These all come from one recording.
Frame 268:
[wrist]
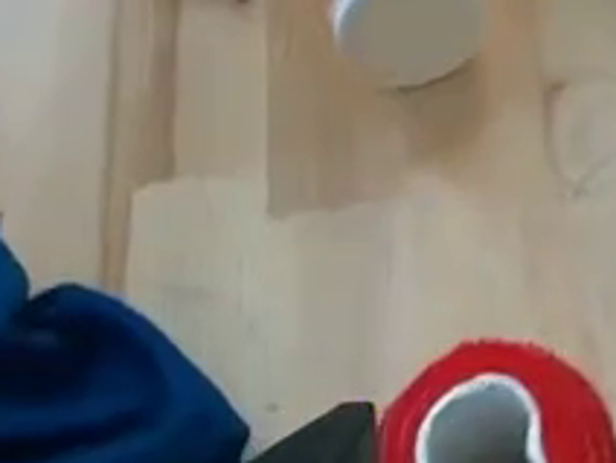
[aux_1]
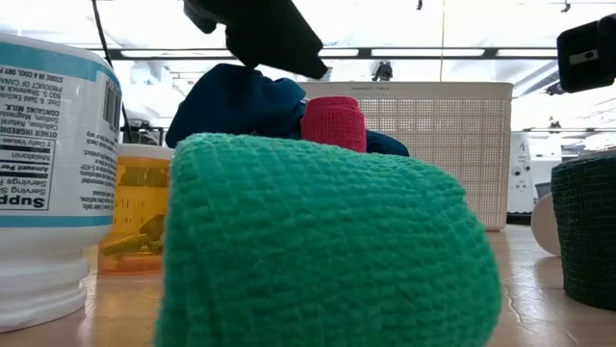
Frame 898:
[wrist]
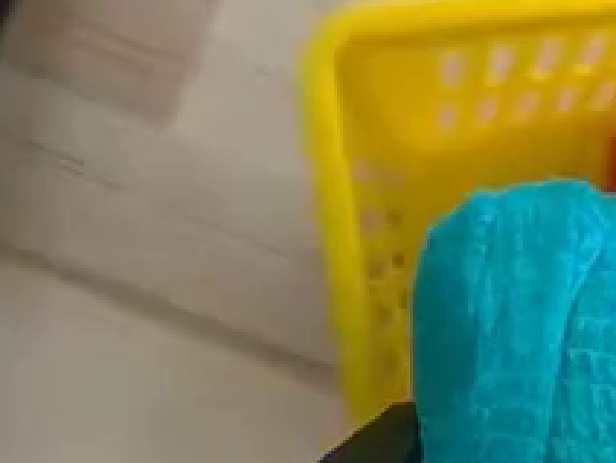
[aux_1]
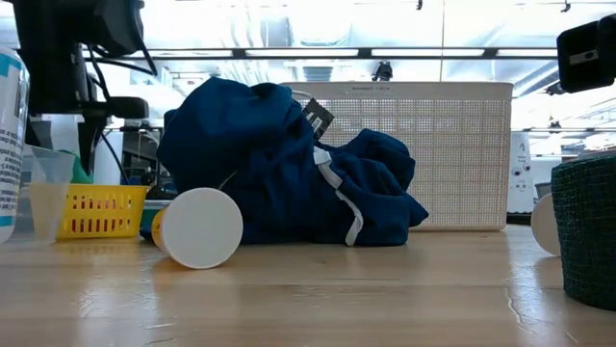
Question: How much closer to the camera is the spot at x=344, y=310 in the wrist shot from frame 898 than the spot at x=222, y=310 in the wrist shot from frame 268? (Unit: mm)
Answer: 157

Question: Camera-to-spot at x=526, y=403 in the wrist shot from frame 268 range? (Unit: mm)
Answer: 131

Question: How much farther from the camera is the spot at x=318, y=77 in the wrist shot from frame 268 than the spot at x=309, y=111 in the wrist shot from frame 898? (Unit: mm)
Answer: 196

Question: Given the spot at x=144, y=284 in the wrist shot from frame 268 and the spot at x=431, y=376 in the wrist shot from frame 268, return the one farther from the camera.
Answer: spot at x=144, y=284 in the wrist shot from frame 268

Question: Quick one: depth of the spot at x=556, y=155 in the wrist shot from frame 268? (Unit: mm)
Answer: 276

